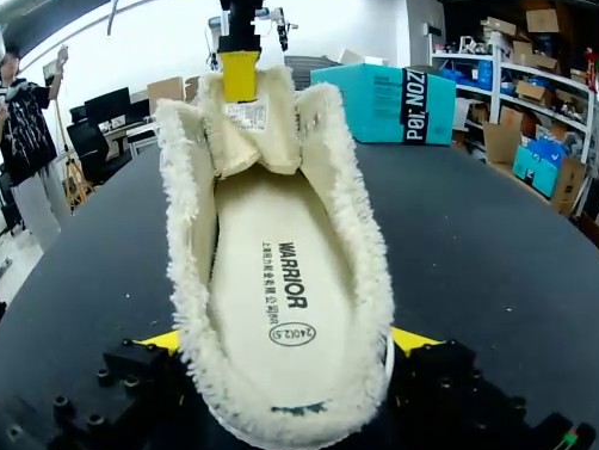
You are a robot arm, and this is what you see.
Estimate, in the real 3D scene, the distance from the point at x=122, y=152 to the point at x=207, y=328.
It's about 270.9 centimetres.
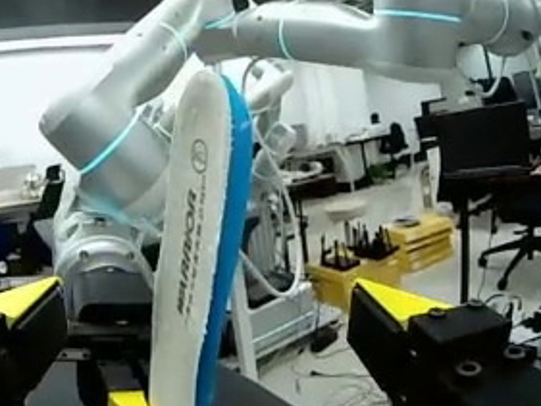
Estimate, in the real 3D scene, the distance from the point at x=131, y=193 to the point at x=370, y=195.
It's about 512.1 centimetres.
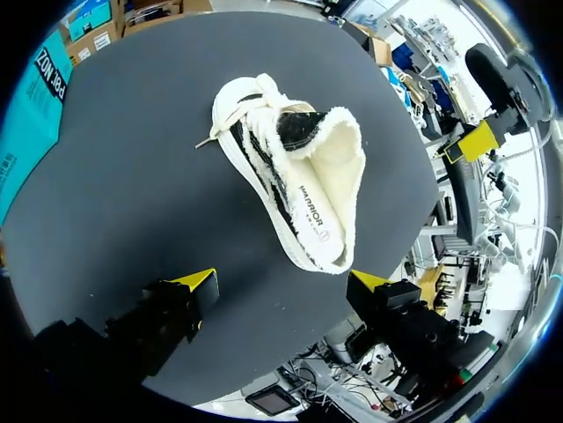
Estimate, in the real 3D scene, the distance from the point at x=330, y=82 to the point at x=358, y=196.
It's about 23.2 centimetres.
